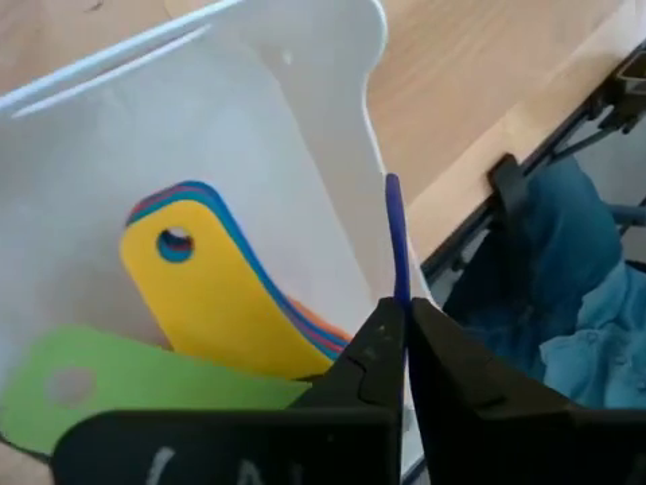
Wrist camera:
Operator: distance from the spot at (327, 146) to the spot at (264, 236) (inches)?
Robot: ~2.2 in
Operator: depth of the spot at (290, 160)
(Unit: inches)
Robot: ~8.7 in
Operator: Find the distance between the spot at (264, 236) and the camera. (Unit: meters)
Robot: ~0.225 m
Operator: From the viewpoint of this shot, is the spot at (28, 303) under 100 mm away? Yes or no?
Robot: No
